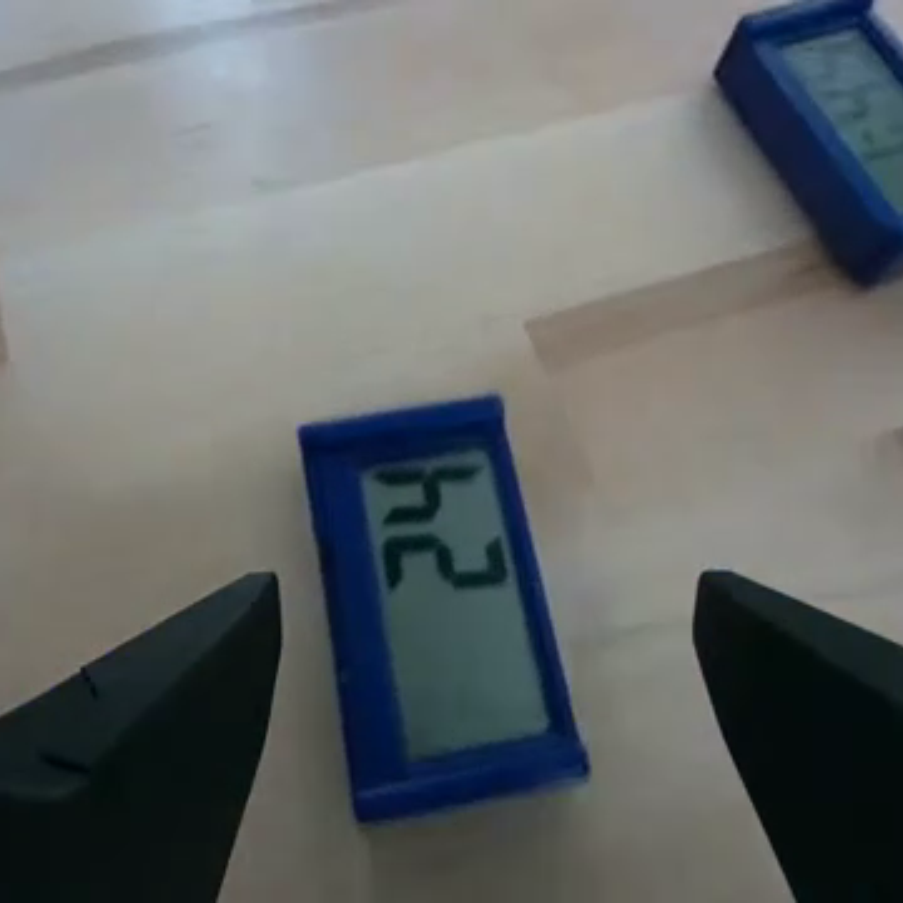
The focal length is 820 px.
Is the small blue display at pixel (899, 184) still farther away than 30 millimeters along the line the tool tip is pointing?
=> yes
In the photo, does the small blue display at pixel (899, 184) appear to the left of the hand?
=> no
